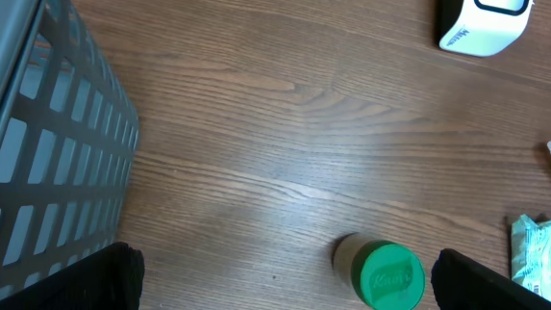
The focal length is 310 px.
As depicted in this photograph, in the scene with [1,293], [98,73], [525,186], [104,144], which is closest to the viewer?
[1,293]

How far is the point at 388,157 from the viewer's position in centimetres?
39.4

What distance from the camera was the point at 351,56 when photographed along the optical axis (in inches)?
15.98

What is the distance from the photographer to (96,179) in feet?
0.745

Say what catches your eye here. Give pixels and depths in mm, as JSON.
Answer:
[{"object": "grey grid basket", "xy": [42, 169], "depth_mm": 151}]

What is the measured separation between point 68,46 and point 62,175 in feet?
0.225

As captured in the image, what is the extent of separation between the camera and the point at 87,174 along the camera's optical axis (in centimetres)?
20.7

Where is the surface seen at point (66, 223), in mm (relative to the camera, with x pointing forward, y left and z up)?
(190, 125, -41)

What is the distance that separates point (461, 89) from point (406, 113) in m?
0.091

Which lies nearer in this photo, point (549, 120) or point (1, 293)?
point (1, 293)

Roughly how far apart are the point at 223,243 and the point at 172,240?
5.6cm

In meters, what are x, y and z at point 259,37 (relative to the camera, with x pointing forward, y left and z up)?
(0.395, 0.021, 0.150)

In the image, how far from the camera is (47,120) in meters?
0.147

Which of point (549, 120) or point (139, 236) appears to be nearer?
point (139, 236)

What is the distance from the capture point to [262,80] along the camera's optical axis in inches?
15.29

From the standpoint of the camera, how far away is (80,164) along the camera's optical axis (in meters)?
0.193

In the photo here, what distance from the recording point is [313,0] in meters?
0.410

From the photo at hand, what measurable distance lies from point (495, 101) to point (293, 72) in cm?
28.6
